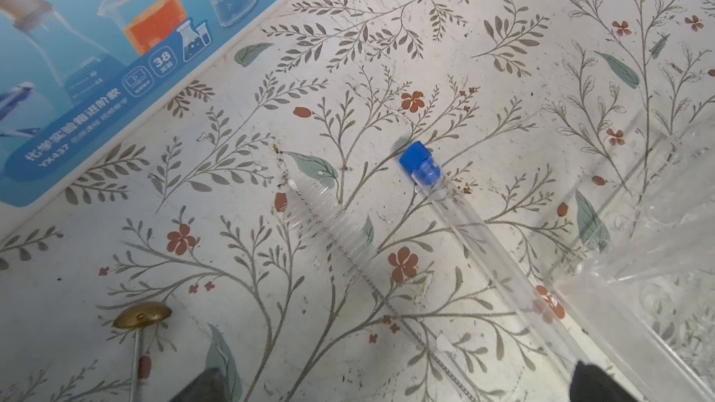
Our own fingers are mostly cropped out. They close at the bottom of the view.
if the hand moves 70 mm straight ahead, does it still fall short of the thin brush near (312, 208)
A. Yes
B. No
A
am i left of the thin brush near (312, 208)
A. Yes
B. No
B
